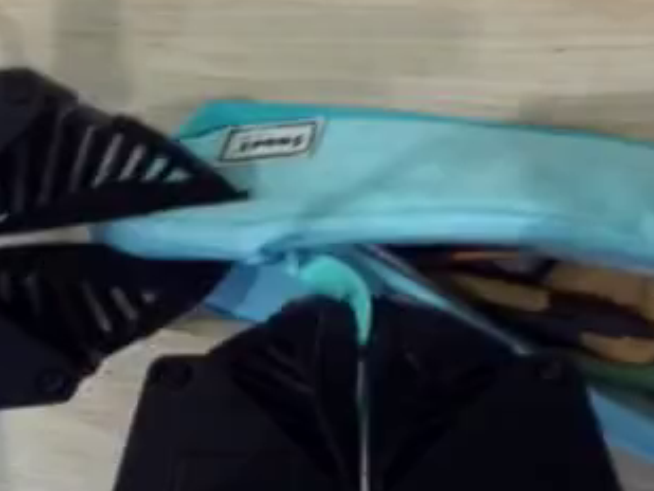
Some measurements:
The range from the camera to the pens @ (572,301) is 23 cm.
The distance between the lens and the spot at (509,314) is 24 cm.
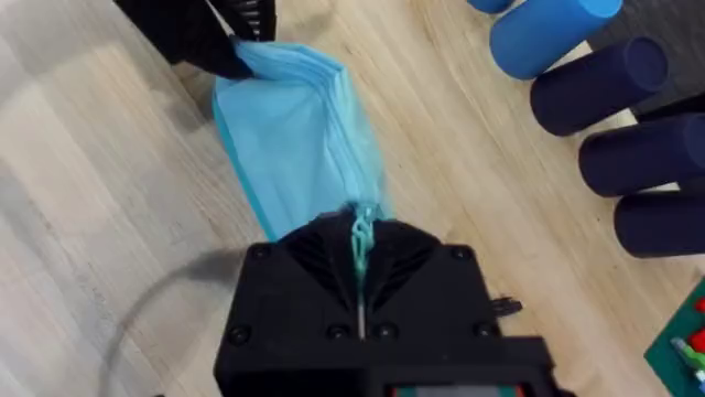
The range from the camera to the spot at (537,216) is 41 cm.
The distance between the lens and the spot at (342,61) is 38 cm.
